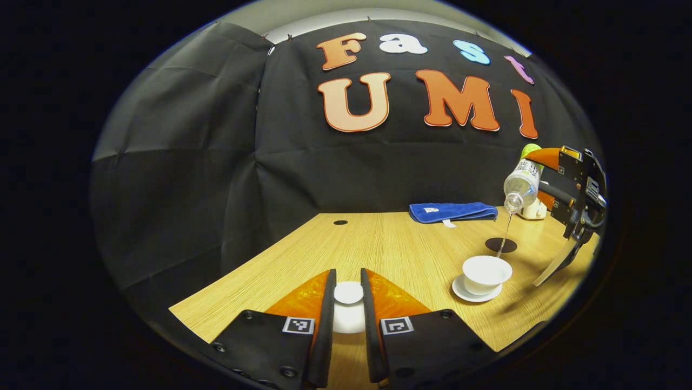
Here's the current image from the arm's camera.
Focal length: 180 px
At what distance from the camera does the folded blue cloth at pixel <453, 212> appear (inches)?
Maybe 22.7 in.
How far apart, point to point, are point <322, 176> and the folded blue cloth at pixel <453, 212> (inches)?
It's about 22.4 in.
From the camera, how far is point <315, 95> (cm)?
Around 63.1 cm.
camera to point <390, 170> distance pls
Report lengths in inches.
Estimated at 26.5 in.
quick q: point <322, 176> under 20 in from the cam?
No
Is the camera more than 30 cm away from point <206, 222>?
Yes
